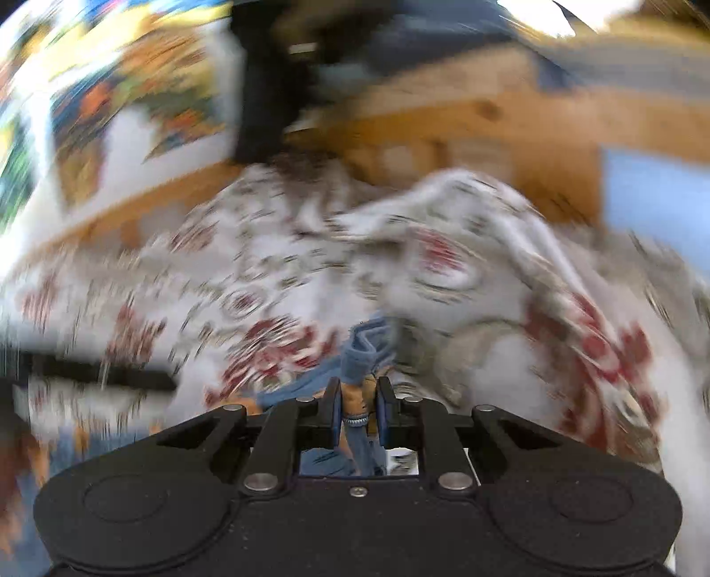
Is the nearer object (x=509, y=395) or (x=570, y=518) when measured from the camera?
(x=570, y=518)

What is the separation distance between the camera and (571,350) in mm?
133

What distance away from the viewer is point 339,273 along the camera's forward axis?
1.200 feet

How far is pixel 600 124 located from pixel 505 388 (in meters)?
0.279

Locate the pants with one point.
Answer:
(362,355)

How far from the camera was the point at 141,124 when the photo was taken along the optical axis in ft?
2.196

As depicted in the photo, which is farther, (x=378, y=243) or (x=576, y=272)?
(x=378, y=243)

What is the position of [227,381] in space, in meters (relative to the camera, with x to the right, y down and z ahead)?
(-0.117, 0.067, 0.274)

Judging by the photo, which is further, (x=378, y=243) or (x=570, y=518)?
(x=378, y=243)

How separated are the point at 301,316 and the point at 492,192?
0.212m

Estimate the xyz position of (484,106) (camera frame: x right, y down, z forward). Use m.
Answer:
(0.158, -0.252, 0.346)

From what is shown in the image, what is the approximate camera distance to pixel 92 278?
0.517 metres

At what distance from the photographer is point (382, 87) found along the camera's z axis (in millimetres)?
504

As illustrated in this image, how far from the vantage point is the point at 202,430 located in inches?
2.92

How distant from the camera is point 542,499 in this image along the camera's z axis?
0.047 m

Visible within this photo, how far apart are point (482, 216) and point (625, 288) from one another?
121 millimetres

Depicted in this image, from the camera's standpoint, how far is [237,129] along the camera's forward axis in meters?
0.558

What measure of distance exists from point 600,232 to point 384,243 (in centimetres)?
20.4
